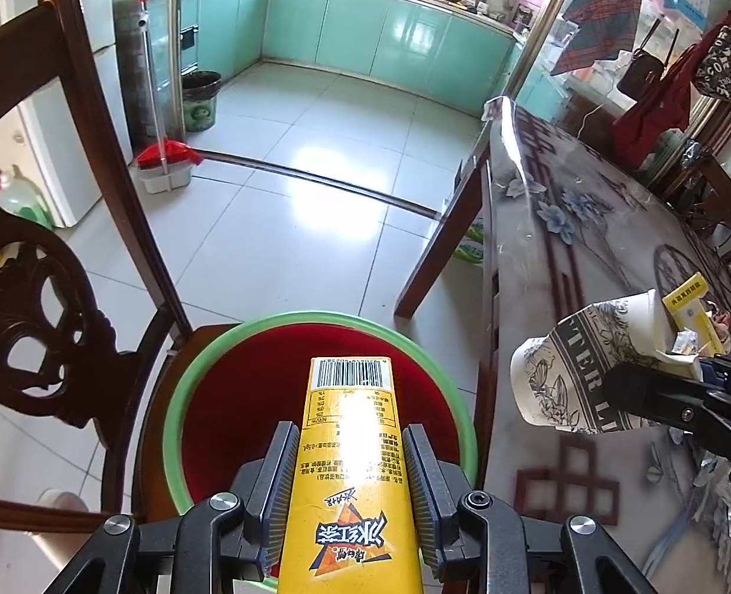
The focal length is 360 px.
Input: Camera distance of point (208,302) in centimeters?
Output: Roughly 102.3cm.
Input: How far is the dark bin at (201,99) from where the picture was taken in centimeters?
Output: Roughly 139.8cm.
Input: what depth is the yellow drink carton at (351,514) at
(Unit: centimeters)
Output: Roughly 8.0cm.
